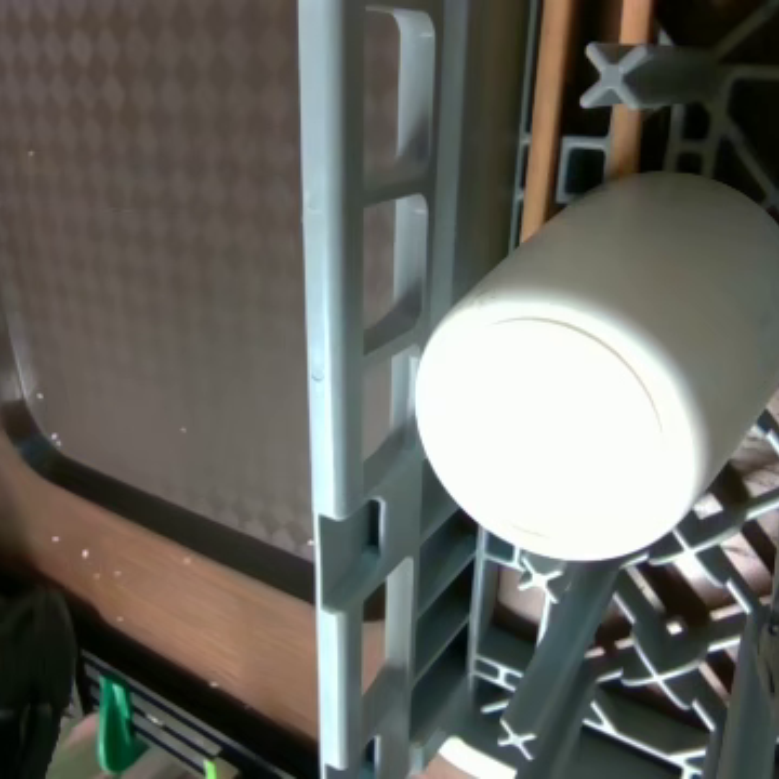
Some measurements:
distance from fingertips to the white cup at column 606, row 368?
0.056 meters

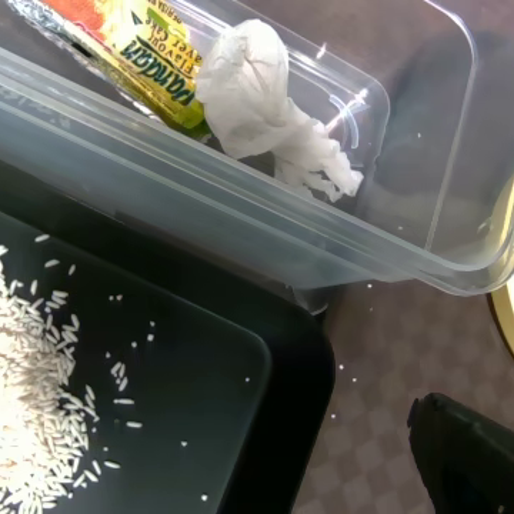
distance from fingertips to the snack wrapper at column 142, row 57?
0.176 meters

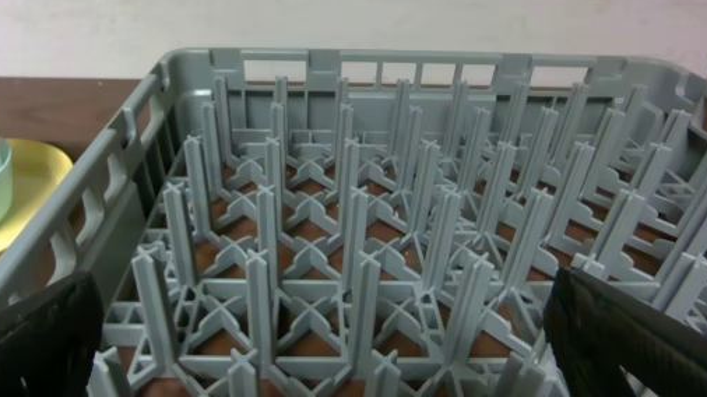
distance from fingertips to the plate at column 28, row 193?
0.385 meters

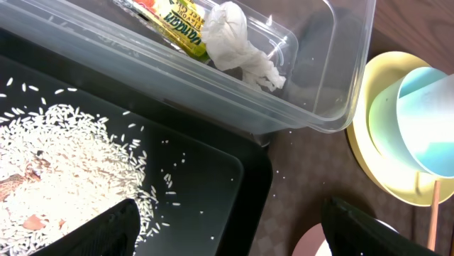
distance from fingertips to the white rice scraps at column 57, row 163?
0.153 meters

